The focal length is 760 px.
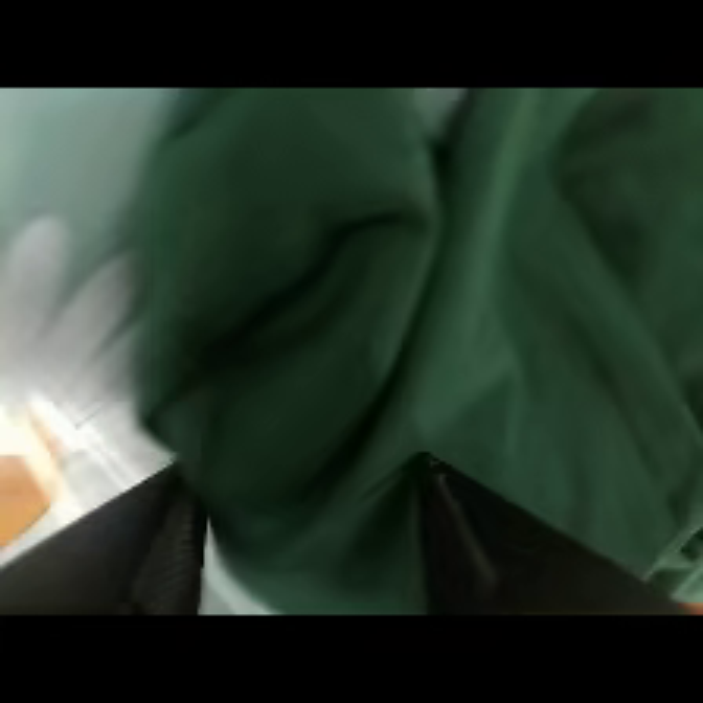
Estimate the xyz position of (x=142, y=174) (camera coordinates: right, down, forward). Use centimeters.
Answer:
(-3.7, -3.8, 15.2)

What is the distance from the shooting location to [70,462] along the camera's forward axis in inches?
6.86

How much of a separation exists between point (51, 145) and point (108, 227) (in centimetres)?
2.1

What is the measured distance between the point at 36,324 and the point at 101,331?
1.6 cm

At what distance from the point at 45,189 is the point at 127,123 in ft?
0.066

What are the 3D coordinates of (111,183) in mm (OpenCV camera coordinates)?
(-43, -36, 148)

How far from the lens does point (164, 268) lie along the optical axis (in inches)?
6.41

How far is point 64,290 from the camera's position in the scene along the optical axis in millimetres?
152

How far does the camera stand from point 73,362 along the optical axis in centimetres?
16.2

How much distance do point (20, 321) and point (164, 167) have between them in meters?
0.042

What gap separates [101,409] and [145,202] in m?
0.050

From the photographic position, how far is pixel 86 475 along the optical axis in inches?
7.07

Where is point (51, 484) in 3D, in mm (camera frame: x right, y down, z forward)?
(-63, 28, 173)

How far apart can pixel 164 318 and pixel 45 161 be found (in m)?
0.043

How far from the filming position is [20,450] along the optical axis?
162mm

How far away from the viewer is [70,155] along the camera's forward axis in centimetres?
14.0

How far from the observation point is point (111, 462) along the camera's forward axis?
0.602 ft

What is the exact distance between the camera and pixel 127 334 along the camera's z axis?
16.8 centimetres
